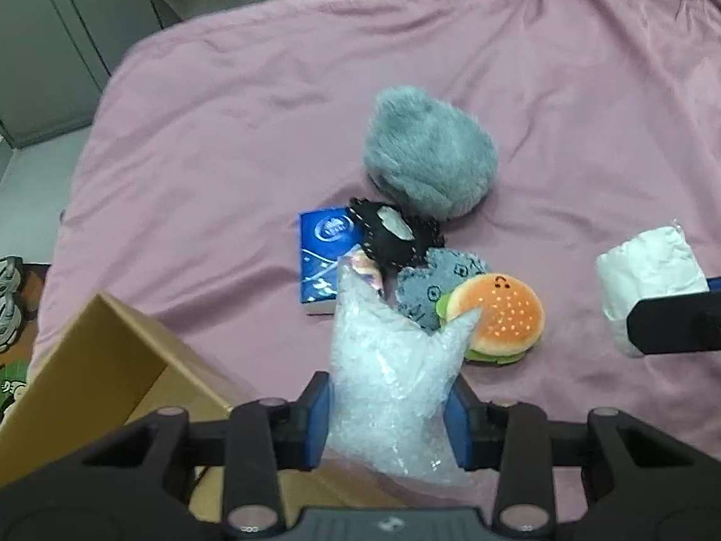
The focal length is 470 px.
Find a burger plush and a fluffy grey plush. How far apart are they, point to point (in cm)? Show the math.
Burger plush: pixel (512, 322), depth ≈ 25.8 cm
Fluffy grey plush: pixel (428, 155), depth ≈ 27.9 cm
Offset in the image plane ≈ 11.0 cm
Depth offset = 27.9 − 25.8 = 2.1 cm
Distance = √(offset in the image plane² + depth offset²) = √(11.0² + 2.1²) = 11.2 cm
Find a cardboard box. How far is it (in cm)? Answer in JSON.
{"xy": [116, 367], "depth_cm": 25.0}
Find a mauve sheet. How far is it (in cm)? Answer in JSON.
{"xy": [633, 95], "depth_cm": 37.2}
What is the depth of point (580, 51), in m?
0.408
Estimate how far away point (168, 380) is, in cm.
28.8
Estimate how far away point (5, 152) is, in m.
1.121
